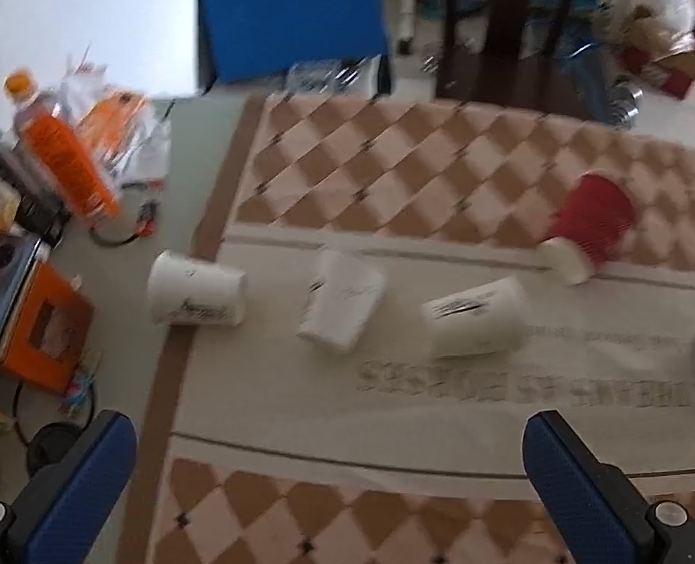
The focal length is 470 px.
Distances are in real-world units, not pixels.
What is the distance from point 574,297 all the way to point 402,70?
5.157 feet

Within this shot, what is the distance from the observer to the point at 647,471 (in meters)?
0.39

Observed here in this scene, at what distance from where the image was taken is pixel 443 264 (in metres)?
0.51

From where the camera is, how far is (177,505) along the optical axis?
39.9 centimetres

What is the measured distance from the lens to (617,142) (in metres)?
0.60

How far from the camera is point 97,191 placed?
50.5 cm

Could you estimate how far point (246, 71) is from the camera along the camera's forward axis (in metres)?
1.07

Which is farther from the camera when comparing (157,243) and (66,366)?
(157,243)

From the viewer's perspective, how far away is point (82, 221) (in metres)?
0.56

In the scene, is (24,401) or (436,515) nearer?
(436,515)

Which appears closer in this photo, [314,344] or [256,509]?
[256,509]

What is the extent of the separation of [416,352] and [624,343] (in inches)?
9.44

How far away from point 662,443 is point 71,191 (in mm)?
728

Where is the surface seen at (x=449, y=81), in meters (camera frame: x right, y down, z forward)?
(0.278, -0.535, 1.162)

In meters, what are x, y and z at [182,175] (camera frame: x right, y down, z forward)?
(-0.218, -0.141, 0.589)

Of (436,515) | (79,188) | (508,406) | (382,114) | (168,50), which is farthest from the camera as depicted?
(168,50)

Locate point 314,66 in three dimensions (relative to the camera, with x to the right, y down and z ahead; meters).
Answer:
(-0.080, -0.540, 1.091)

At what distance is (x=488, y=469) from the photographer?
40.9cm

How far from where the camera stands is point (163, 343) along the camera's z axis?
479 mm

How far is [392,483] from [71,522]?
372mm

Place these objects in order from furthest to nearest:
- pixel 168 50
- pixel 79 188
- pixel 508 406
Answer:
pixel 168 50 → pixel 79 188 → pixel 508 406

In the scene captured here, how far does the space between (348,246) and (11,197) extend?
38.1 cm

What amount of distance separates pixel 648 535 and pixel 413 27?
2193mm
